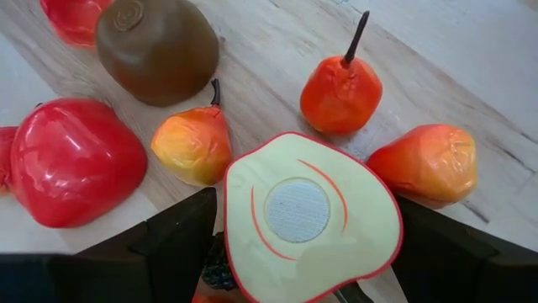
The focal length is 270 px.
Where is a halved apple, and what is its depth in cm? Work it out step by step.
Pixel: (313, 218)
Opposite edges: (227, 247), (381, 182)
Size in the image = sqrt((381 - 227)**2 + (247 - 182)**2) = 167 px
Actual size ~ 5.2 cm
Distance from the camera = focal length * actual size / size in the image = 270 * 5.2 / 167 = 8.4 cm
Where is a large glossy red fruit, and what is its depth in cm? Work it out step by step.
Pixel: (79, 161)
Opposite edges: (30, 115), (112, 207)
Size in the image = sqrt((112 - 30)**2 + (207 - 115)**2) = 123 px
Actual size ~ 5.1 cm
Distance from the camera = focal length * actual size / size in the image = 270 * 5.1 / 123 = 11.2 cm
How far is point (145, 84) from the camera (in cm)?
11.7
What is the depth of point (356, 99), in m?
0.093
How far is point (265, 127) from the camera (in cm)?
12.4
